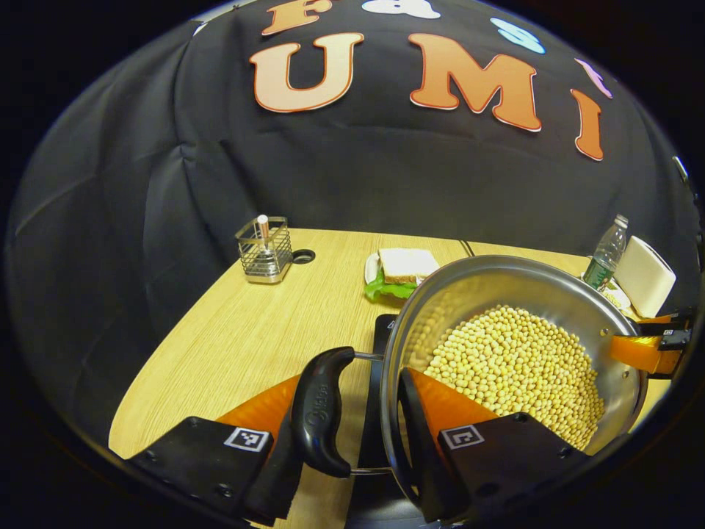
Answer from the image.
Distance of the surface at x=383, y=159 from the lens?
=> That's 478 mm.
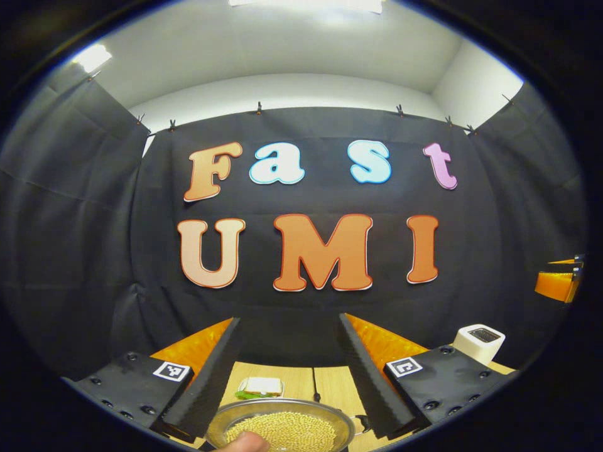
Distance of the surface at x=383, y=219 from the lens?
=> That's 658 mm.
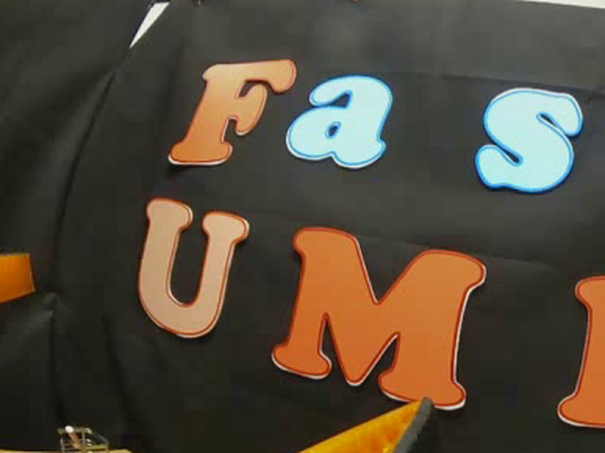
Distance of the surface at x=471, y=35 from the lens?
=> That's 1067 mm.
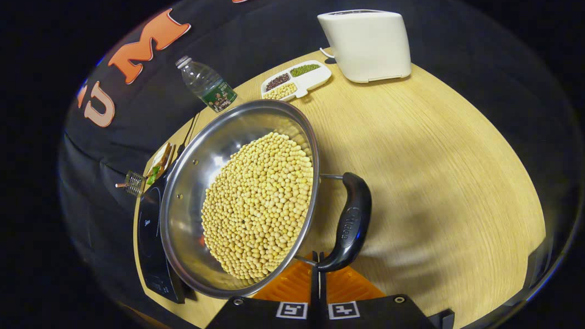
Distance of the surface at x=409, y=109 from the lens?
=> That's 203 mm.
